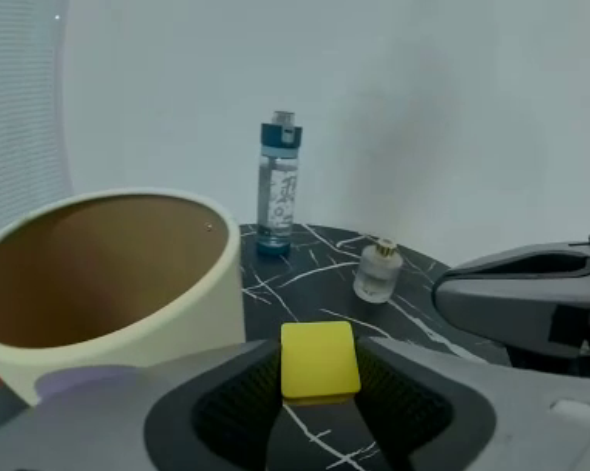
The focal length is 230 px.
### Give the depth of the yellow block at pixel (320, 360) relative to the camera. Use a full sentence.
The yellow block at pixel (320, 360) is at a depth of 10.6 centimeters.

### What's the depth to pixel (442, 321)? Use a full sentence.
Pixel (442, 321) has a depth from the camera of 32.5 centimeters.

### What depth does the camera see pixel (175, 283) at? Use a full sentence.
Judging by eye, pixel (175, 283) is 22.5 centimeters from the camera.

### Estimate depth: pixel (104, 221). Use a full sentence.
Measured from the camera, pixel (104, 221) is 18.8 centimeters away.

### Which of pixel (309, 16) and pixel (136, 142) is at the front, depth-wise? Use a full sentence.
The nearer to the camera, of pixel (309, 16) and pixel (136, 142), is pixel (309, 16).

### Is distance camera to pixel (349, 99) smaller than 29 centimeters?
no

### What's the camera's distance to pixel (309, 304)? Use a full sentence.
Pixel (309, 304) has a depth from the camera of 35.1 centimeters.

